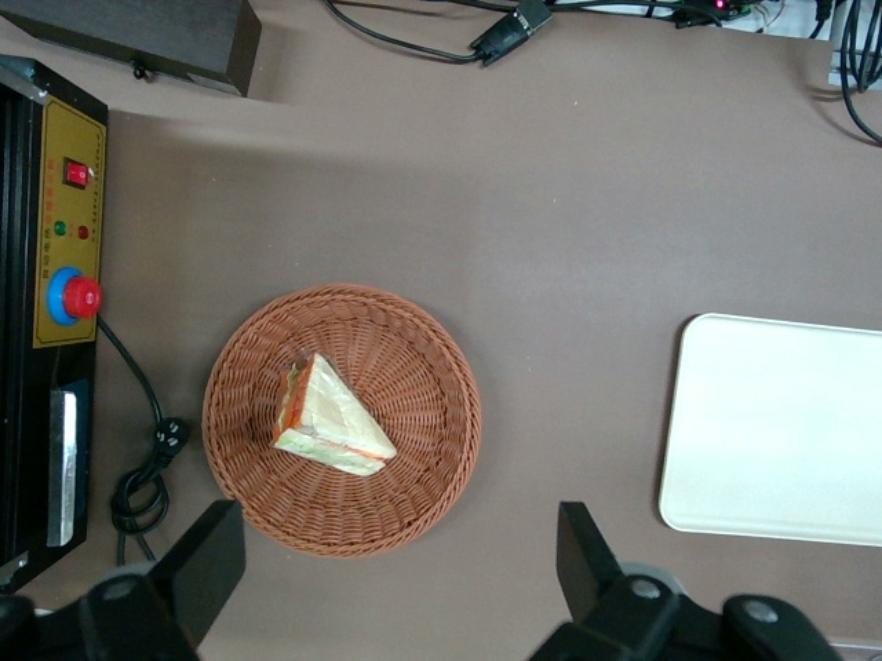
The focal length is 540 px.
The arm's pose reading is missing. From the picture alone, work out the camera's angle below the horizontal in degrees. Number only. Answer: 86
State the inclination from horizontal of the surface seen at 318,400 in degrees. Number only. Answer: 70
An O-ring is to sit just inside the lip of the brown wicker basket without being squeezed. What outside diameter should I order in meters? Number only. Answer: 0.27
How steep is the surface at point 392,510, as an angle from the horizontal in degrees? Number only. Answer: 46
